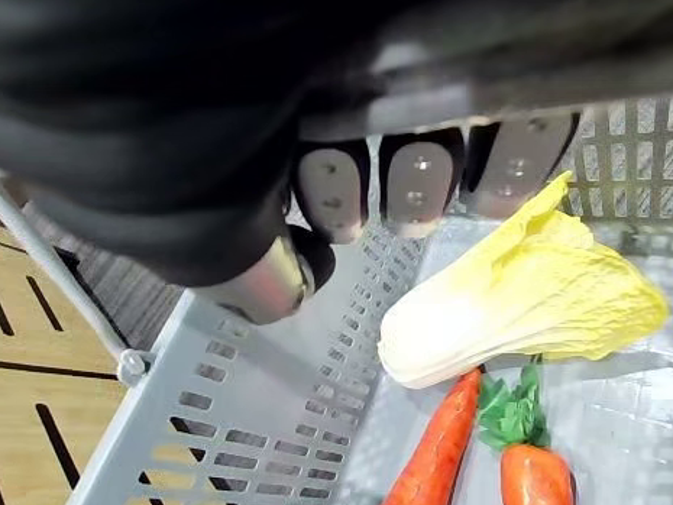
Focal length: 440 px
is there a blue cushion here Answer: no
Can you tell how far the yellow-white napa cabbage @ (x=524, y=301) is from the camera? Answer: 26.2 cm
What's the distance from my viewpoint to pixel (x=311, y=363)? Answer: 29.7 cm
